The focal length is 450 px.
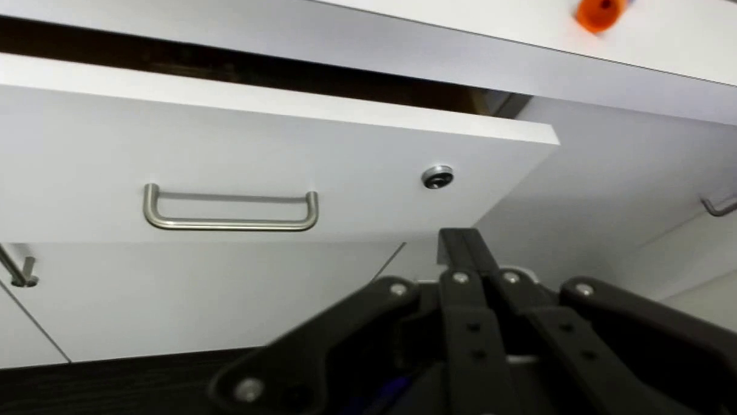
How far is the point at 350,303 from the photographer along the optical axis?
114 millimetres

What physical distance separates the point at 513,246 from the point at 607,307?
54.3 cm

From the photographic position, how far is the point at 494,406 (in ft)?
0.24

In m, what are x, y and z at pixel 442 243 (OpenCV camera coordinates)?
(0.026, 0.013, 0.156)

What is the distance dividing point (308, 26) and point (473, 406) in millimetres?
206

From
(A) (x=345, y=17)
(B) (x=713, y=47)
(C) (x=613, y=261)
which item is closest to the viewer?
(A) (x=345, y=17)

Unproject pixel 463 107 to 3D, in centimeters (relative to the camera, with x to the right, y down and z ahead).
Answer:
(7.4, -7.8, 34.4)

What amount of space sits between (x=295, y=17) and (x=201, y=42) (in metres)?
0.05

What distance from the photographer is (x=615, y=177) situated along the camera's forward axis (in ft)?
1.56

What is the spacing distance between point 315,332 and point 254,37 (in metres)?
0.18

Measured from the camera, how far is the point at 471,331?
0.10m

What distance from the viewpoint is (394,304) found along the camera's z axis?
4.46 inches

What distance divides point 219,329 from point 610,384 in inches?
29.46

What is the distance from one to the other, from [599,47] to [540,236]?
363 millimetres

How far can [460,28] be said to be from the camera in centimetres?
24.3

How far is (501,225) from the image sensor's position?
550 mm

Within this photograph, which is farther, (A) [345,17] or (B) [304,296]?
(B) [304,296]

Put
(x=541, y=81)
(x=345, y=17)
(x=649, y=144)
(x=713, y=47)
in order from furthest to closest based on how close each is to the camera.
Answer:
(x=649, y=144), (x=713, y=47), (x=541, y=81), (x=345, y=17)

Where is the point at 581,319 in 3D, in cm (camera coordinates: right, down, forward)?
(4.8, 2.5, 9.9)

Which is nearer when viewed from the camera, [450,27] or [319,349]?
[319,349]

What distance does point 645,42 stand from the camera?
31.2cm

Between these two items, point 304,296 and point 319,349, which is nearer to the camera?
point 319,349

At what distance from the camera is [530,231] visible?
22.94 inches
